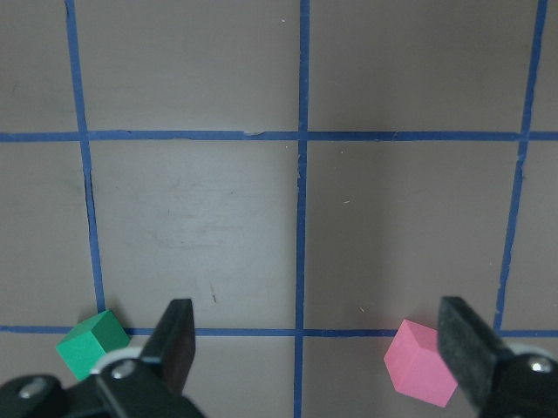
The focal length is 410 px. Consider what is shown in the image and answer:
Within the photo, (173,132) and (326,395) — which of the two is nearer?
(173,132)

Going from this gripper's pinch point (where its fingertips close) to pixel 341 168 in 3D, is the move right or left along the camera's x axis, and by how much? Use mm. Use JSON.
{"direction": "right", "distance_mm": 49}

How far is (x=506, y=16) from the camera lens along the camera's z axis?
1.344ft

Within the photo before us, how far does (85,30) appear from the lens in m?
0.416

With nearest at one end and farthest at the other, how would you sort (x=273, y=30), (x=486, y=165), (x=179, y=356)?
(x=179, y=356) < (x=273, y=30) < (x=486, y=165)

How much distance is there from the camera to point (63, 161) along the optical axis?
17.65 inches

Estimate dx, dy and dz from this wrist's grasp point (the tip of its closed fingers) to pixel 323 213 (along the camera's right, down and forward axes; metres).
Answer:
(0.030, -0.032, 0.301)

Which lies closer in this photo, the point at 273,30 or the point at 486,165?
the point at 273,30

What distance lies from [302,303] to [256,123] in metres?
0.217

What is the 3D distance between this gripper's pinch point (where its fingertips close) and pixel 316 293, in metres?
0.330

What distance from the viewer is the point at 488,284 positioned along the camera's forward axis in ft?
1.566

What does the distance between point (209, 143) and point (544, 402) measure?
39.9 centimetres

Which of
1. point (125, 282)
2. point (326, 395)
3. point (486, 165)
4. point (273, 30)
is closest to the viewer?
point (273, 30)

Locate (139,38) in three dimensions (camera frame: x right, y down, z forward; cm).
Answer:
(-15.1, -17.4, 41.8)

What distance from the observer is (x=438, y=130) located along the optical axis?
43.7 centimetres

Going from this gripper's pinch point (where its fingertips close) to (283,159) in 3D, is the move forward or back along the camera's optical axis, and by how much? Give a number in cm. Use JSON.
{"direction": "forward", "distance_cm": 28.7}

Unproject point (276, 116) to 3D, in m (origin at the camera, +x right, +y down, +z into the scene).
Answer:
(-0.010, -0.098, 0.435)

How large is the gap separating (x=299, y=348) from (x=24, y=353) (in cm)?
34.2

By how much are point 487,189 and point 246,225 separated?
272 mm

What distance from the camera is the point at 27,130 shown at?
1.447ft

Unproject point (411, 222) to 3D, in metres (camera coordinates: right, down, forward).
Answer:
(0.142, 0.017, 0.461)

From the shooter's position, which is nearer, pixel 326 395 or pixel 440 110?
pixel 440 110

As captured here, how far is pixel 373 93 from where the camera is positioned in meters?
0.429

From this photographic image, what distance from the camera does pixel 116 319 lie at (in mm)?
491

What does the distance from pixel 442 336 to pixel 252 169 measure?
13.10 inches

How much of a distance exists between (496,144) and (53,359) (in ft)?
1.907

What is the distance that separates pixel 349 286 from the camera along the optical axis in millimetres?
480
